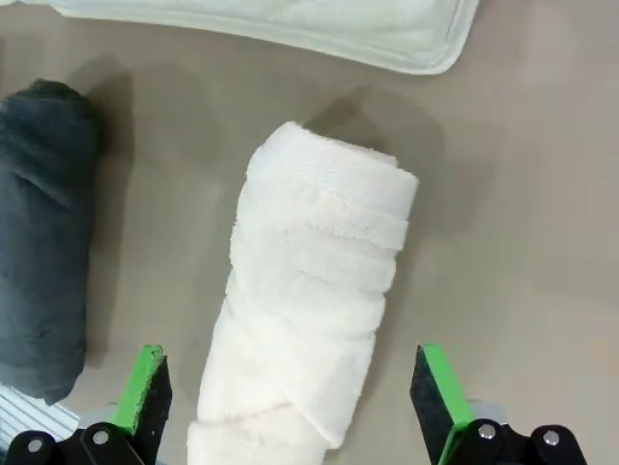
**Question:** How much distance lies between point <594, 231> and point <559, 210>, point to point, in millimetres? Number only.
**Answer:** 26

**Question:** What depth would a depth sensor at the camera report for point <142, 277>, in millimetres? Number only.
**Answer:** 272

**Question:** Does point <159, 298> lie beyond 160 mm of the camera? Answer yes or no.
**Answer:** yes

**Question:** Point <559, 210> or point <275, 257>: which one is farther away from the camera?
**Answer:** point <559, 210>

